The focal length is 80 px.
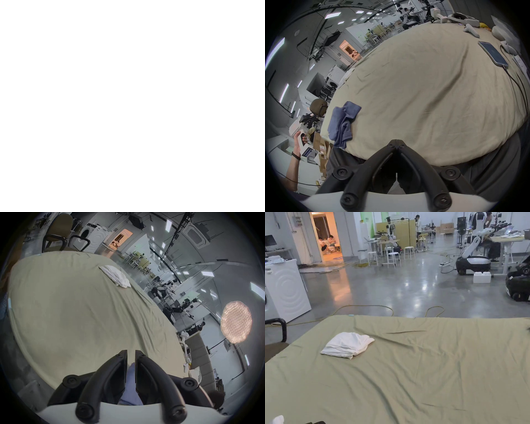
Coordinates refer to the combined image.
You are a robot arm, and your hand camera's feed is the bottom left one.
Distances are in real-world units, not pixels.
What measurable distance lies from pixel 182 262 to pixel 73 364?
914.8 cm

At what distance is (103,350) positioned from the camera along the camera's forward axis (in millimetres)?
222

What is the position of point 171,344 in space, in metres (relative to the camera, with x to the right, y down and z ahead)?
(0.386, 0.257, 0.691)

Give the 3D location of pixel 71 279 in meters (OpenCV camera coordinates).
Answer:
(-0.277, -0.176, 0.251)

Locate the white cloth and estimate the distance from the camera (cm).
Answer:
(115, 277), 53.0 cm

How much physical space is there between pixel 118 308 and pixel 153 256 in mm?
7674

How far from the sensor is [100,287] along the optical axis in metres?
0.375

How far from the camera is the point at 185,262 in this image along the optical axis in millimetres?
5216

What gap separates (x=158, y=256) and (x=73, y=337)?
26.403ft

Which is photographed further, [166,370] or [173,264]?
[173,264]

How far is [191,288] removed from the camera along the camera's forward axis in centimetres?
472.5

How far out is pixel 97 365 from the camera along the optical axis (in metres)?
0.179

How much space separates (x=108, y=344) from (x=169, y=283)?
420.7 cm

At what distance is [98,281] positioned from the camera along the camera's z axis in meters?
0.392

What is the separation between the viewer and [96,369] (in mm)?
171

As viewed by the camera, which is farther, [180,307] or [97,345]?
[180,307]

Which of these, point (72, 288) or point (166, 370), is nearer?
point (72, 288)

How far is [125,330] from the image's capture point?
338mm
